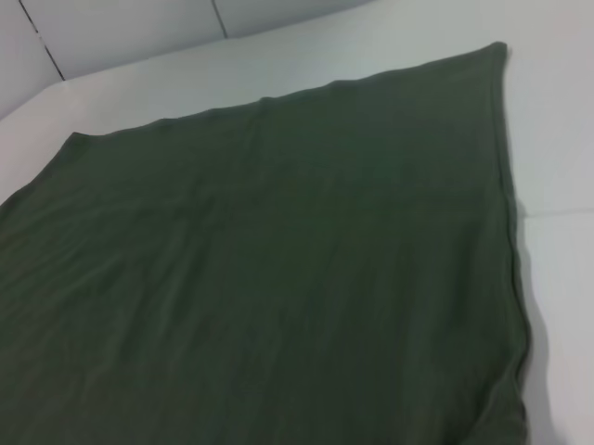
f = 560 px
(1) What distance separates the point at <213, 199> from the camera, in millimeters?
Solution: Somewhere near 473 millimeters.
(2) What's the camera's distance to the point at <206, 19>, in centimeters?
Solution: The camera is 94.0 centimeters from the point at <206, 19>.
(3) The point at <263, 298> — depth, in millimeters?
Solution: 340 millimeters or so.
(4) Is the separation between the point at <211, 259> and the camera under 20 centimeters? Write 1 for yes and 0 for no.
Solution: 0
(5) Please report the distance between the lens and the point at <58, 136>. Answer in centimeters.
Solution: 79.1 centimeters.
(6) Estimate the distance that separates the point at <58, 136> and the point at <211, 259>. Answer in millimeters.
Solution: About 503 millimeters apart.
